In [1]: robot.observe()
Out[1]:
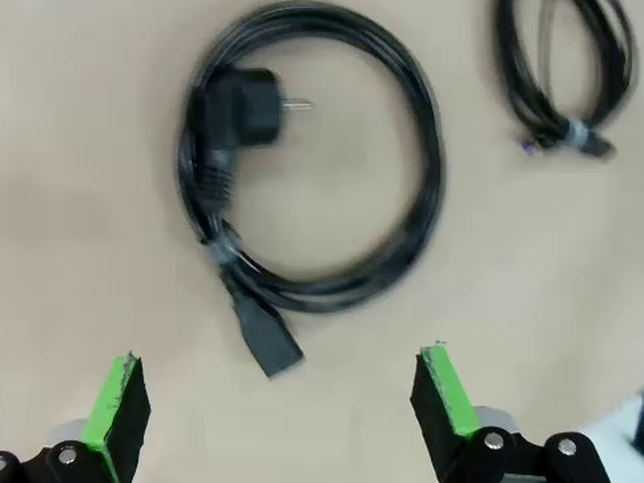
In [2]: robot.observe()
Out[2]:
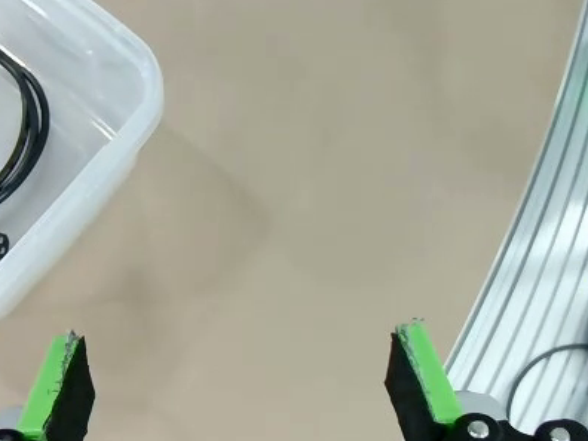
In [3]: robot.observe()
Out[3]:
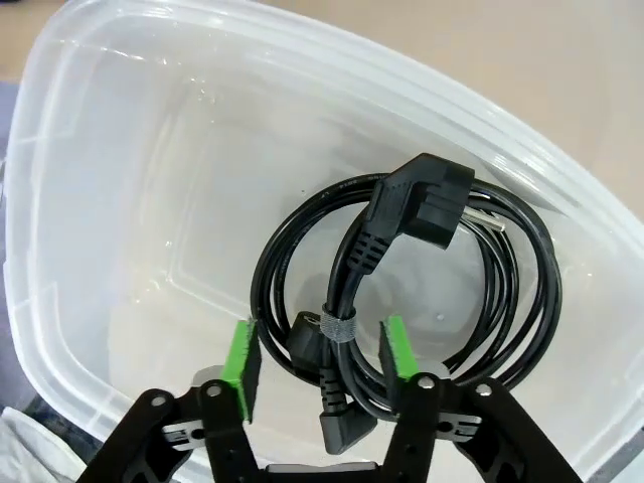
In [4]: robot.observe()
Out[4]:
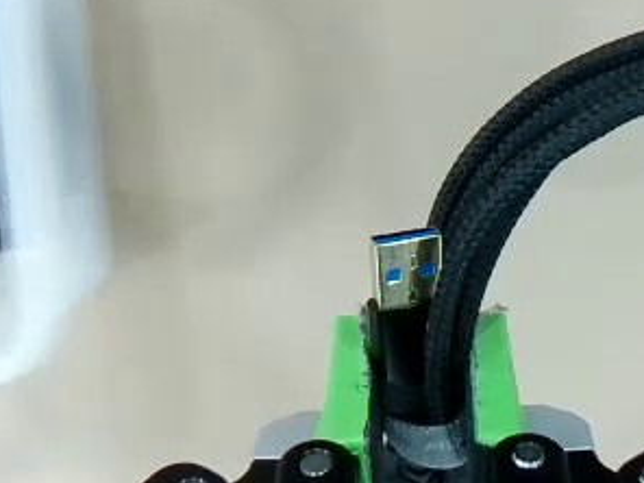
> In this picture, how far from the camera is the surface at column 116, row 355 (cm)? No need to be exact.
The camera is 42 centimeters from the surface at column 116, row 355.
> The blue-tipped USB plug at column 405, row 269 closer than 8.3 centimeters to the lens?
No
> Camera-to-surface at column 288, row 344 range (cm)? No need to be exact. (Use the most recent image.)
40 centimeters, roughly.
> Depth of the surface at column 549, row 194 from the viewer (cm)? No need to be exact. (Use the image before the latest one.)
Roughly 20 centimeters.
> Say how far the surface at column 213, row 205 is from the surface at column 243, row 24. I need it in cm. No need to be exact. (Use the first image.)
It comes to 9 centimeters.
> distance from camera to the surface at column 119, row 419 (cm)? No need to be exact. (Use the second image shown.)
Estimated at 33 centimeters.
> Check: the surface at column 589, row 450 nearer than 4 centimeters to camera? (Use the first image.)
No
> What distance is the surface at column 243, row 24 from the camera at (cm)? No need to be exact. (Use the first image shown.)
The camera is 22 centimeters from the surface at column 243, row 24.
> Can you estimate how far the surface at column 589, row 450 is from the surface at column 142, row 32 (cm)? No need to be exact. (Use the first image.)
My estimate is 25 centimeters.
